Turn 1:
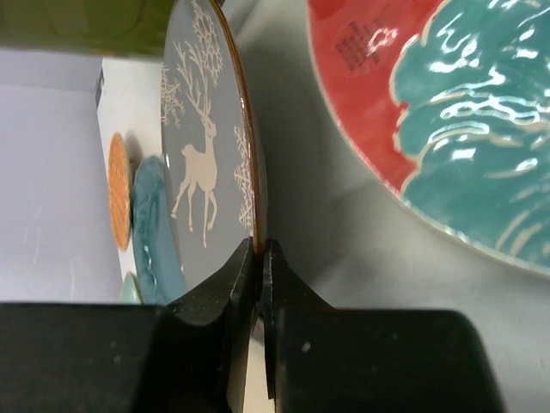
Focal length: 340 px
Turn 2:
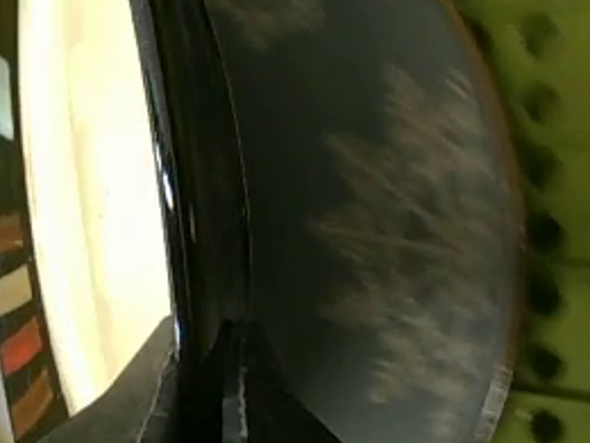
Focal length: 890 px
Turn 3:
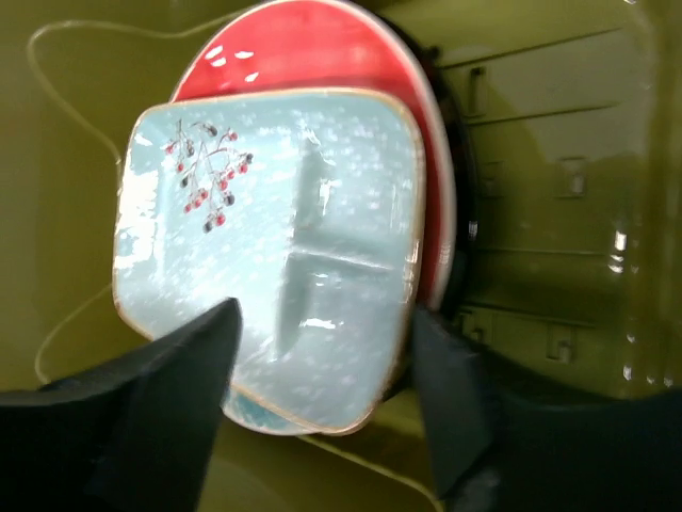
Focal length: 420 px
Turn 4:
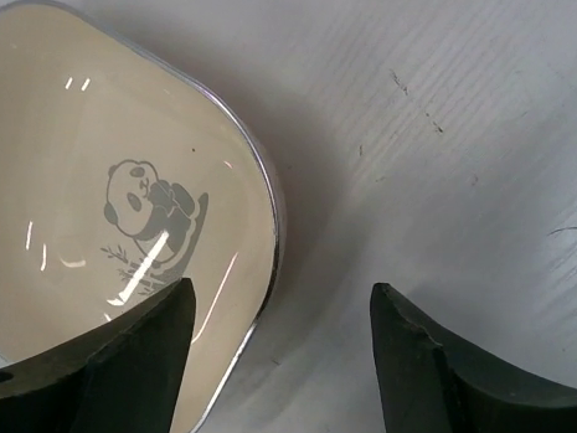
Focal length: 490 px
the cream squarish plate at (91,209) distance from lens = 0.206 m
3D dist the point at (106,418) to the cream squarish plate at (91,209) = 0.141 m
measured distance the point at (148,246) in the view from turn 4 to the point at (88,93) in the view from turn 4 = 0.065 m
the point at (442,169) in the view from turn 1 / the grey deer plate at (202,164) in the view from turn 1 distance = 0.160 m
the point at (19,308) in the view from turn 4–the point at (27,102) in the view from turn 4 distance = 0.088 m
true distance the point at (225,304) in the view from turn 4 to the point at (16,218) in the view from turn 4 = 0.100 m
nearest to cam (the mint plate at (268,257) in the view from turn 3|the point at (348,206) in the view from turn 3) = the point at (348,206) in the view from turn 3
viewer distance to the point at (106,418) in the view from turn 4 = 0.081 m
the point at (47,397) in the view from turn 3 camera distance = 0.061 m
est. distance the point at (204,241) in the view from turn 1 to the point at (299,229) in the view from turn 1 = 0.073 m
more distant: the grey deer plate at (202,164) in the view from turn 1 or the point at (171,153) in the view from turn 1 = the point at (171,153) in the view from turn 1
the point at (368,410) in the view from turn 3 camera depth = 0.157 m
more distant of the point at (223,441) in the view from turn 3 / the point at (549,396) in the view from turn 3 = the point at (223,441) in the view from turn 3
